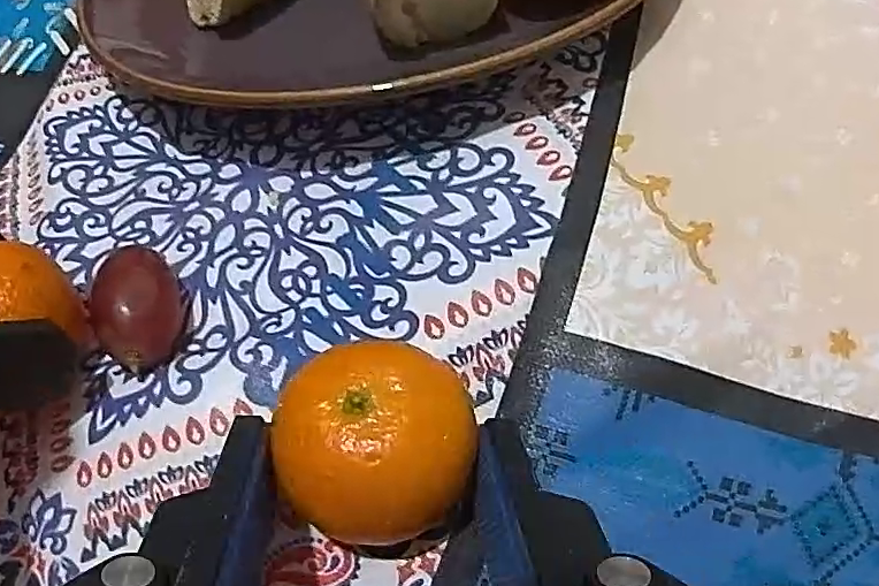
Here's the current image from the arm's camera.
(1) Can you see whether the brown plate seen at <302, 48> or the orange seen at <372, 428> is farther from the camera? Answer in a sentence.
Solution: Between the brown plate seen at <302, 48> and the orange seen at <372, 428>, the one lying at greater depth is the brown plate.
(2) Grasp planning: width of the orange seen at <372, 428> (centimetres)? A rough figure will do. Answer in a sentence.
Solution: The span of the orange seen at <372, 428> from edge to edge is 3 centimetres.
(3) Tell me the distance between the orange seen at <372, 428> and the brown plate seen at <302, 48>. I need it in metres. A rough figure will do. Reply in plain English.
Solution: Straight-line distance, the orange seen at <372, 428> to the brown plate seen at <302, 48>: 0.12 metres.
